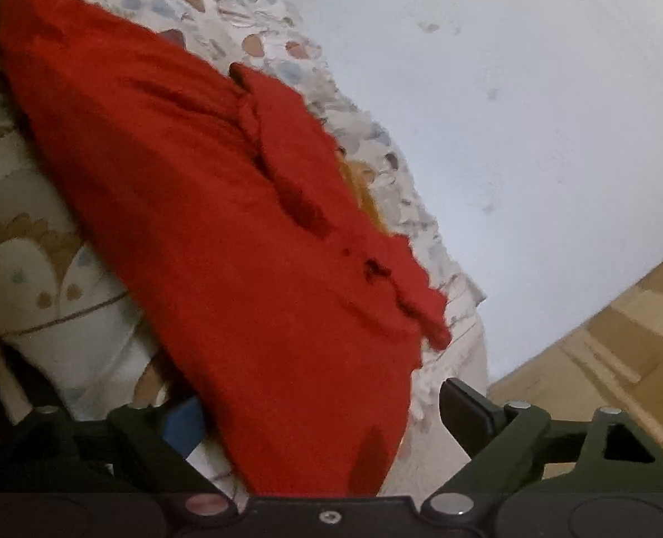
How far is point (371,66) from where the picture was taken? Measure in inches. Just the number.
63.4

Now find how far point (204,289) is from point (371,66). Measure in inches. Just the number.
67.3

please estimate depth for point (142,3)
Measure in inches. Just the number.
14.3

I'd like the distance from the camera to point (102,281). Measure in inches. Just the number.
5.3

Tell me how far into the scene point (57,321) sits, measured from the camera. Measure in inches. Just the number.
4.8

